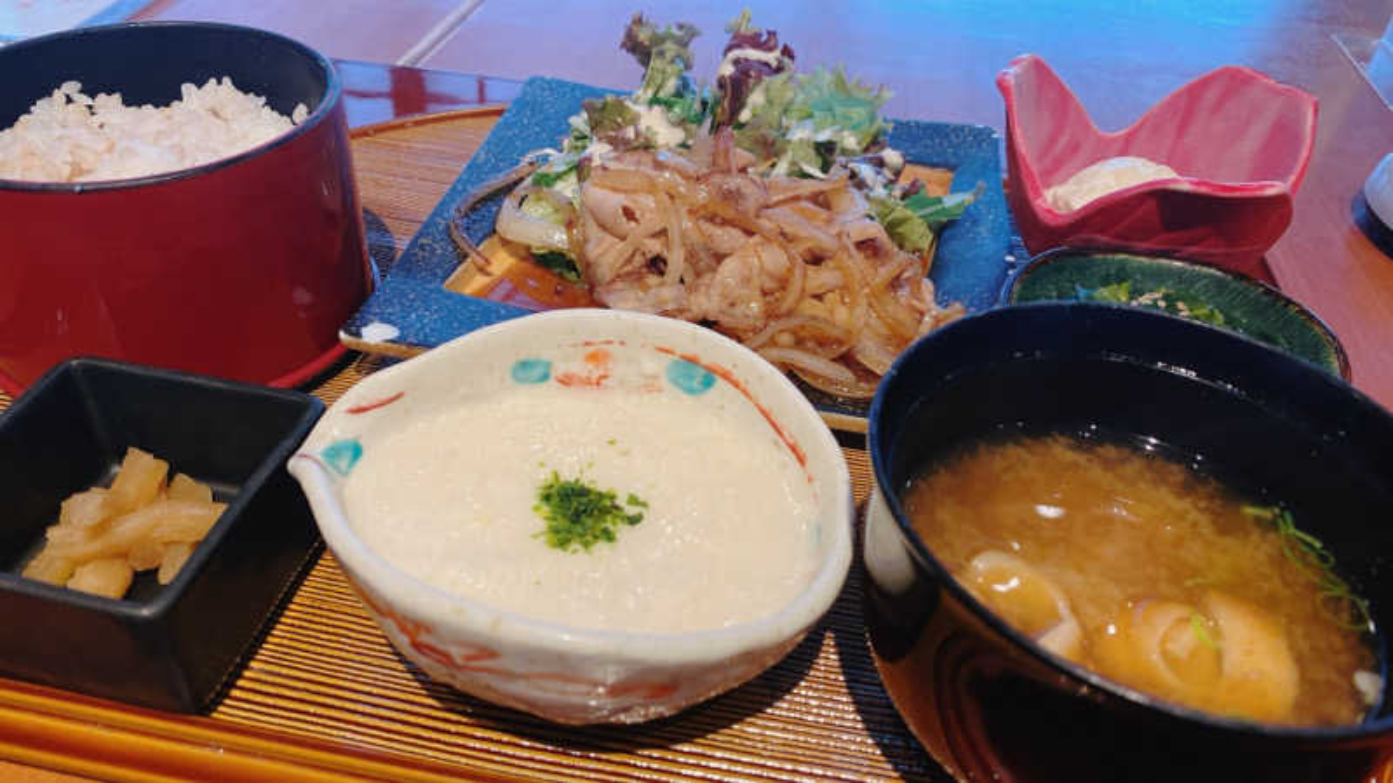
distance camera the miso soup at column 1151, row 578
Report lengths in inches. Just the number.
9.2
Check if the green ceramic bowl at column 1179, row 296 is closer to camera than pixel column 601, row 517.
no
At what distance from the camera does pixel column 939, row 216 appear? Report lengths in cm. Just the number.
42.8
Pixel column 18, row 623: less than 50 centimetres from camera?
yes
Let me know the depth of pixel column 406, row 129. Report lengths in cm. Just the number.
48.6
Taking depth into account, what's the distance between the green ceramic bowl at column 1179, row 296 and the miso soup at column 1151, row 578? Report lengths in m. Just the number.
0.155
